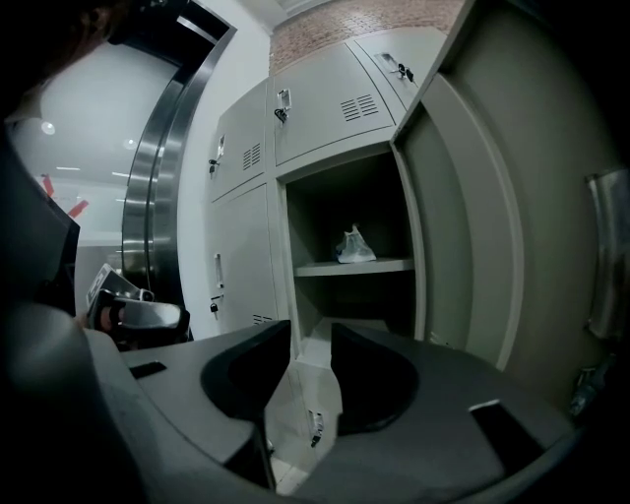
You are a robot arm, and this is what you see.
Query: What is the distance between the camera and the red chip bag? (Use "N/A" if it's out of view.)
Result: N/A
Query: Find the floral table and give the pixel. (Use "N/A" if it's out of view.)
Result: N/A
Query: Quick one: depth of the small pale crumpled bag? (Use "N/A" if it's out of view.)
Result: About 354 millimetres.
